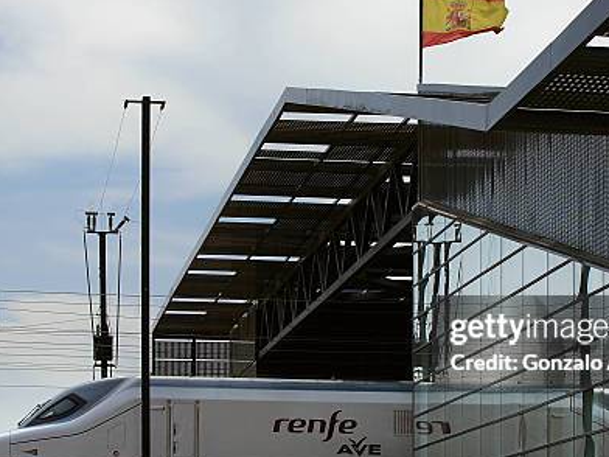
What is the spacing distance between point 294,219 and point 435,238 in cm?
1218

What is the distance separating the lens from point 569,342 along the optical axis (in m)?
27.8

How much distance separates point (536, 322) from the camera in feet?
96.4

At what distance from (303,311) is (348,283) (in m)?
6.20

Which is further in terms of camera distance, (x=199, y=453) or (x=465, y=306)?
(x=199, y=453)

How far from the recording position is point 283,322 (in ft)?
187

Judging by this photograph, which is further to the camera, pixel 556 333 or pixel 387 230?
pixel 387 230

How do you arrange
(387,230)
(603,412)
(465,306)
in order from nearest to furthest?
(603,412)
(465,306)
(387,230)

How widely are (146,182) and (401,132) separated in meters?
9.39

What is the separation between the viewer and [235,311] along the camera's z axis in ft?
206

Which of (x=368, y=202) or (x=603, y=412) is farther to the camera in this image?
(x=368, y=202)

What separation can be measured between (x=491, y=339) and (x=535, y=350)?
2545 millimetres

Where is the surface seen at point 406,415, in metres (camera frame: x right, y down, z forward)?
(2.49, 4.58, 47.25)

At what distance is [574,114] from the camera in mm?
25388

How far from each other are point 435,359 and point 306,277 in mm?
18522

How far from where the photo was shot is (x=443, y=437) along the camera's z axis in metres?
34.9

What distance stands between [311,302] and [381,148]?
13681 millimetres

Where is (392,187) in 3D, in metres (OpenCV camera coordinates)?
(1.87, -0.88, 41.29)

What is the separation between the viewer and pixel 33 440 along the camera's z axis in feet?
149

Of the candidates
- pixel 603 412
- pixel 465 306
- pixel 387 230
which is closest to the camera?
pixel 603 412

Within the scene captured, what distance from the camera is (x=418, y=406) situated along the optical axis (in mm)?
36979

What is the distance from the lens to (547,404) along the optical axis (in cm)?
2879

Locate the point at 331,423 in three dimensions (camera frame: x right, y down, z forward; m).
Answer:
(0.66, 4.71, 46.73)
